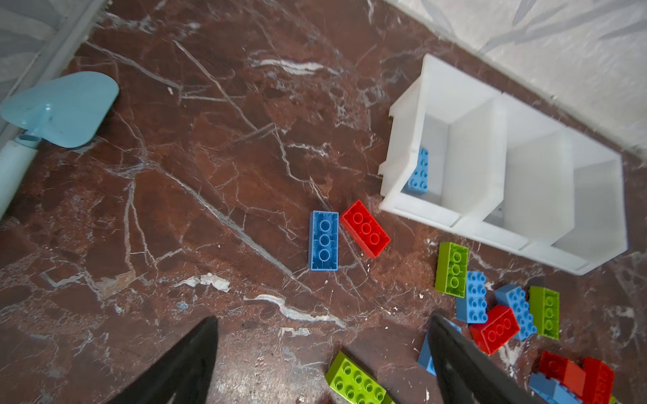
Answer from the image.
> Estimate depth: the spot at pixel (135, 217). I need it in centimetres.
24.0 centimetres
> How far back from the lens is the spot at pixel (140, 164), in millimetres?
248 millimetres
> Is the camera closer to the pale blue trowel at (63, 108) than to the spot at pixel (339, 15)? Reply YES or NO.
YES
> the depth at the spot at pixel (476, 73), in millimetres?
412 millimetres
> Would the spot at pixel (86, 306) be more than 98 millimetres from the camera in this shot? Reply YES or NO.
YES
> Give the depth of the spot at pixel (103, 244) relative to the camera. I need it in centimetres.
22.9 centimetres
